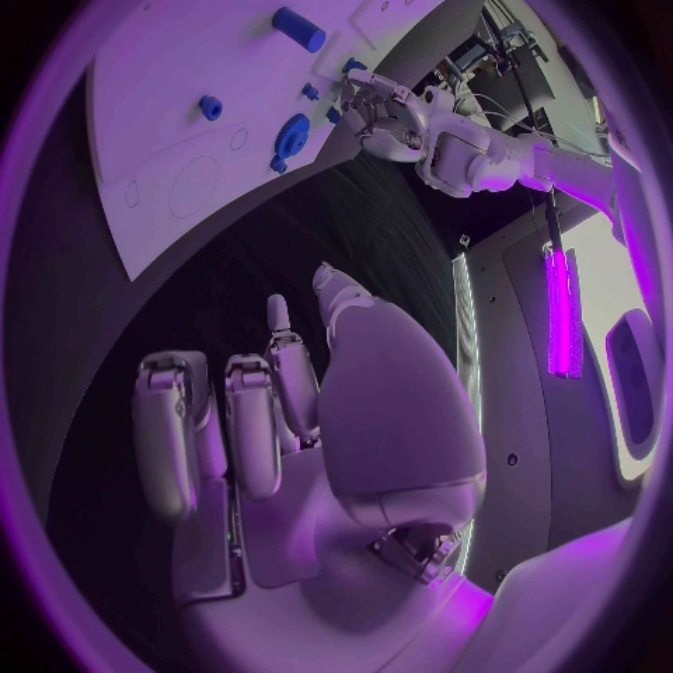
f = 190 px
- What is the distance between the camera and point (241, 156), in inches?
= 6.7
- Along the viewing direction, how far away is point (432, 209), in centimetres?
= 228.8
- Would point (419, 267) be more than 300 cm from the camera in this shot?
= No.
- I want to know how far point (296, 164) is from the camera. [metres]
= 0.310
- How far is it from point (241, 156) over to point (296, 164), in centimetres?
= 17.4
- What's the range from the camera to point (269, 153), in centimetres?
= 21.4
